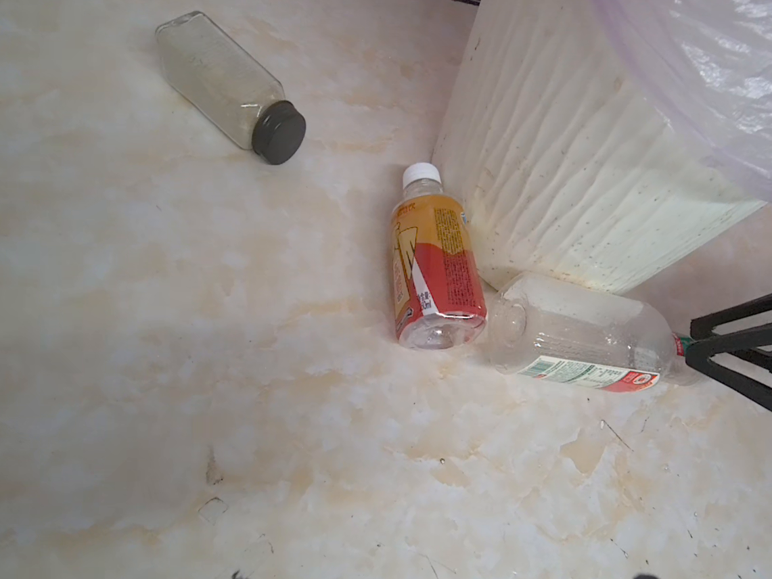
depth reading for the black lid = 33 centimetres.
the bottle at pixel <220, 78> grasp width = 5 centimetres.
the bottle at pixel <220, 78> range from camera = 32 centimetres.
